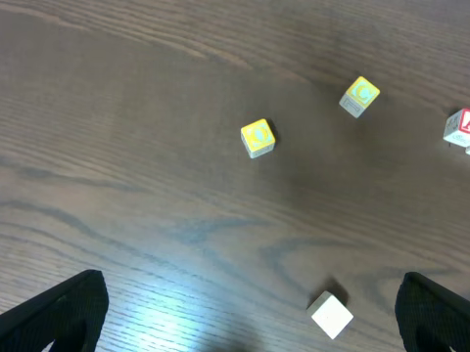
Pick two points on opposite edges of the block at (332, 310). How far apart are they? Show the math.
Actual size: about 3.0 cm
Edge pixels: (319, 325), (340, 303)
Apparent size = sqrt((340 - 319)^2 + (325 - 303)^2) = 30 px
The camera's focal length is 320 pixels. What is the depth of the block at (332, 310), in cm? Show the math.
Distance = focal length * actual size / apparent size = 320 * 3.0 / 30 = 32.0 cm
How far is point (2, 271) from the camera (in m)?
0.343
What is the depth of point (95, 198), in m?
0.361
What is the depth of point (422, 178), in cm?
37.2
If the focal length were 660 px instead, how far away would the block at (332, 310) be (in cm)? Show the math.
Distance = focal length * actual size / apparent size = 660 * 3.0 / 30 = 66.0 cm
